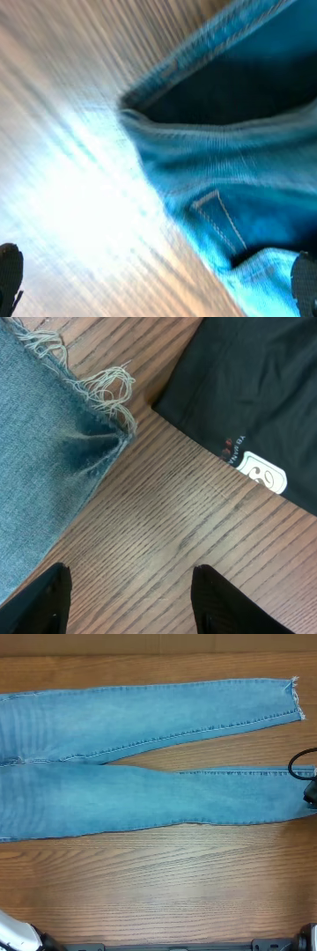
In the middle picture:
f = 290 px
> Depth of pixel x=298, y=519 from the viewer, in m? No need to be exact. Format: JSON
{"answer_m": 0.21}
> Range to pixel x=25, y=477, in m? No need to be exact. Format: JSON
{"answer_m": 0.16}
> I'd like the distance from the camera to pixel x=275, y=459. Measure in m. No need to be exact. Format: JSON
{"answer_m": 0.18}
